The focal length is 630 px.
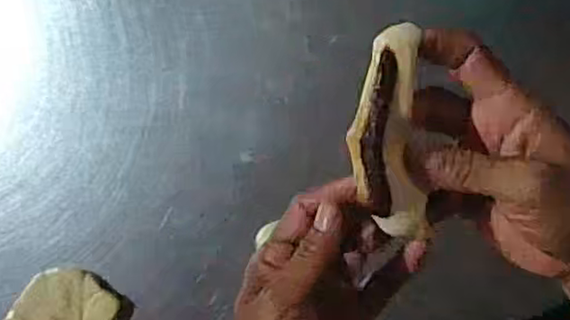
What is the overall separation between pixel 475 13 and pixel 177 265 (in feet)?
1.156

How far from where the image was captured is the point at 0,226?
1.969 ft

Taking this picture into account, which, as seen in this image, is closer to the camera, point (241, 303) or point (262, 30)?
point (241, 303)

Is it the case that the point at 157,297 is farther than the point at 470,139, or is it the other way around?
the point at 157,297

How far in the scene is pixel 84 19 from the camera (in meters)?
0.599

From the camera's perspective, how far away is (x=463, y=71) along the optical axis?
13.34 inches

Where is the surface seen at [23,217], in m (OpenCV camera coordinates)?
(-0.257, 0.057, 0.598)

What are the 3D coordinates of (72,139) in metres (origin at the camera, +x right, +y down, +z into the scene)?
(-0.208, -0.020, 0.598)

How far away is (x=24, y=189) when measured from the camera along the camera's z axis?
59.8cm

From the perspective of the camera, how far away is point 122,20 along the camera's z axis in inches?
23.60

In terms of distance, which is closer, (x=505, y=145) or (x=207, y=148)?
(x=505, y=145)

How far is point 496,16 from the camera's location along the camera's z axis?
1.885 ft

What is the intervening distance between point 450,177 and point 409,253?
0.055m

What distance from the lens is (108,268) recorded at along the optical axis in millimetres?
581

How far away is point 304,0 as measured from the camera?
57.8cm

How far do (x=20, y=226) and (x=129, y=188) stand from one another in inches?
4.72

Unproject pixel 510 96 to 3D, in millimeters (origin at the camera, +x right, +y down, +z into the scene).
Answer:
(113, -32, 334)

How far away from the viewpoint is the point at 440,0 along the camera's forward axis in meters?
0.583

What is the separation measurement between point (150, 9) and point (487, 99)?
0.367m

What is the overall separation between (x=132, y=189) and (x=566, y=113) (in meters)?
0.394

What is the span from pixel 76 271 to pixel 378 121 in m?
0.377
